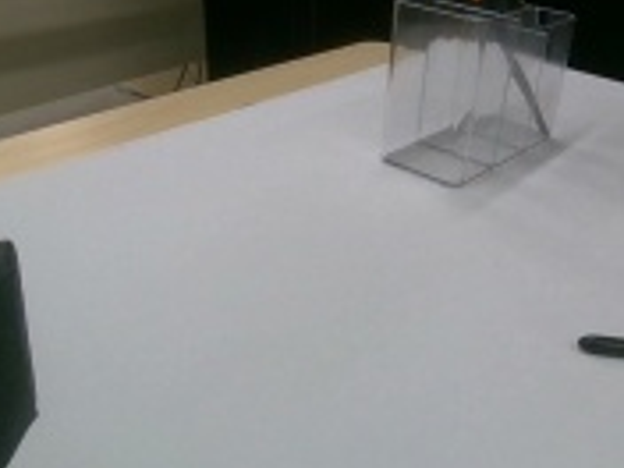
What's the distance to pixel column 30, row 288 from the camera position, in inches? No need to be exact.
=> Around 13in
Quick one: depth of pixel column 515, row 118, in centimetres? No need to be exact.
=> Around 48cm
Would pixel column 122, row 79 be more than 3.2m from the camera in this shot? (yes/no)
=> No
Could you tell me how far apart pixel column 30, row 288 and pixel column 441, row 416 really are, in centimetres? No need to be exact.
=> Around 19cm
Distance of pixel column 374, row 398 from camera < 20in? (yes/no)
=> Yes
